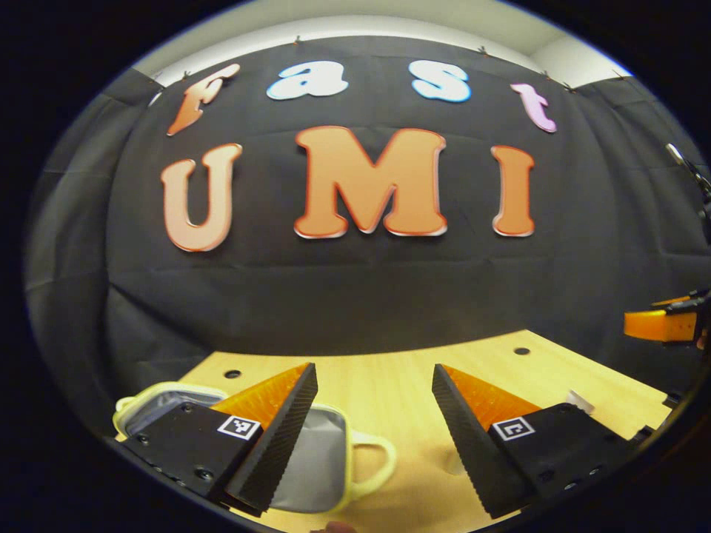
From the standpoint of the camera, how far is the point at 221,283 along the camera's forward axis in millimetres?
634

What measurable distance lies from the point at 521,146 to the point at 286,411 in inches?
32.71

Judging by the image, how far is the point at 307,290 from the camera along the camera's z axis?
0.636 metres

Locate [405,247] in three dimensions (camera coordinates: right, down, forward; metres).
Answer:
(0.126, -0.055, 0.588)

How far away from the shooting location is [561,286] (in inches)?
24.17

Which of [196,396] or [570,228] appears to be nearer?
[196,396]

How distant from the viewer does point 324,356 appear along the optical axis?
2.313ft

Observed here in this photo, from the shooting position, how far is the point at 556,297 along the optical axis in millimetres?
625

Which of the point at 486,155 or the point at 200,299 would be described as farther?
the point at 200,299

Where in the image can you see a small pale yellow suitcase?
(335, 463)

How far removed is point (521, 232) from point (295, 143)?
69.1cm

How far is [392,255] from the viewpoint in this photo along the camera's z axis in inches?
23.36

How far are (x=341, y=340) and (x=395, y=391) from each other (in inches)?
9.77

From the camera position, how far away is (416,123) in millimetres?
492

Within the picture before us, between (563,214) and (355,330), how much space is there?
2.682 ft

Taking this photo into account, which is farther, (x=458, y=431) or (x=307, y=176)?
(x=307, y=176)

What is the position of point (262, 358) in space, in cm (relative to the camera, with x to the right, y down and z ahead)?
(-31.9, 34.8, 70.2)

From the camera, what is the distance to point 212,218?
562 millimetres
